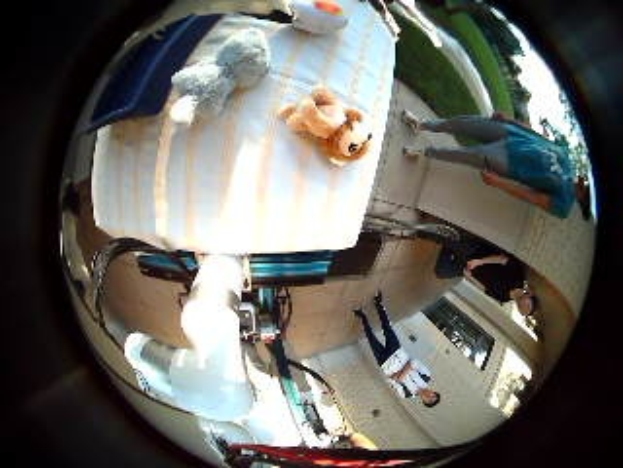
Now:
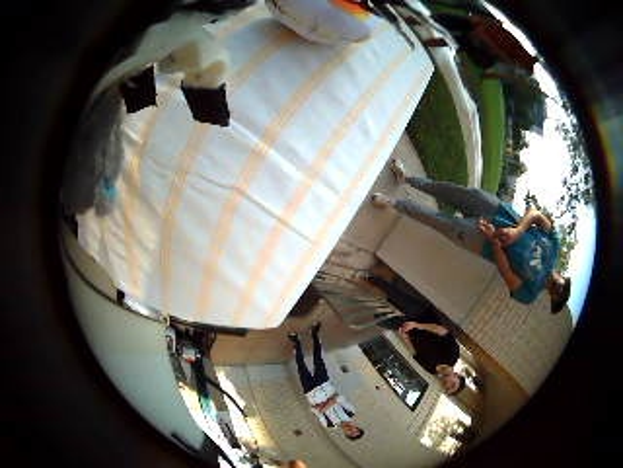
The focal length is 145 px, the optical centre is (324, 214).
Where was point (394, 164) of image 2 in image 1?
[405, 116]
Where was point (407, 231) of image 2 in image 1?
[440, 174]
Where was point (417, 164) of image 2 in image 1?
[426, 109]
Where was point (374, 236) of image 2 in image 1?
[411, 190]
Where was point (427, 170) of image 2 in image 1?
[437, 111]
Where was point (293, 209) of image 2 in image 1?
hidden
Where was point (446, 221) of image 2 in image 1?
[471, 152]
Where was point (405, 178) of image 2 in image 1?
[420, 124]
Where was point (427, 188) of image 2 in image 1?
[443, 126]
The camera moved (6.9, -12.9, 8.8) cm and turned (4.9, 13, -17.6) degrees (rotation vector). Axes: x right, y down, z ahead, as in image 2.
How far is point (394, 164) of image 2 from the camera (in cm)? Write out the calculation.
Match in image 1: (405, 116)
Lens distortion: too large to triangulate
Estimated depth ≈ 122.3 cm
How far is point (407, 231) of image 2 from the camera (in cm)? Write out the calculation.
Match in image 1: (440, 174)
Lens distortion: too large to triangulate
Estimated depth ≈ 144.0 cm
